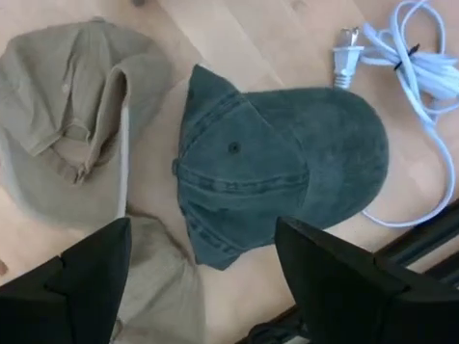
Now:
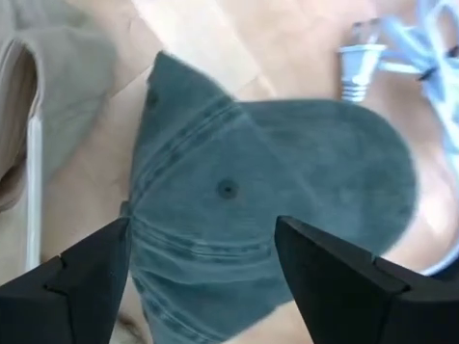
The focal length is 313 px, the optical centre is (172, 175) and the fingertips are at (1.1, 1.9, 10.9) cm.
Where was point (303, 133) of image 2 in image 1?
[298, 112]
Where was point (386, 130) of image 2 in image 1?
[364, 109]
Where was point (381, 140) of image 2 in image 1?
[359, 117]
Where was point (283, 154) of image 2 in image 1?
[279, 127]
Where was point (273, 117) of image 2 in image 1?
[276, 101]
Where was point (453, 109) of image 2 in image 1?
[417, 91]
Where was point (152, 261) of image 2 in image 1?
[190, 193]
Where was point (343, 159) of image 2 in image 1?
[328, 130]
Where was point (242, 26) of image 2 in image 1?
[256, 38]
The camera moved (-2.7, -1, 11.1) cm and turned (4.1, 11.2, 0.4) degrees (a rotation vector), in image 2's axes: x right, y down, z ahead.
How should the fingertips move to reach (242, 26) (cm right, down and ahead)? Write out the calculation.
In image 1: (256, 38)
Lens distortion: small
Without the rotation = (256, 38) rotated by (-4.1, -11.2, -0.4) degrees = (191, 67)
Parallax in x = 191 - 242 = -51 px
Pixels from centre = 191 - 172 = 19 px
Depth = (focal length · move right - pixels from centre · move ahead) / parallax = (313 · (-2.7) - 19 · 11.1) / (-51) = (-845.1 - 210.9) / (-51) = -1056 / (-51) = 20.7 cm
Right of the camera = (x - centre x) · depth / focal length = (242 - 172) · 20.7 / 313 = 4.6 cm
Down from the camera = (y - centre y) · depth / focal length = (26 - 175) · 20.7 / 313 = -9.9 cm
Offset = (right, down, depth) - fingertips = (4.6, -9.9, 20.7) - (1.1, 1.9, 10.9) = (3.5, -11.8, 9.8) cm
Is that point where the fingertips would close? no
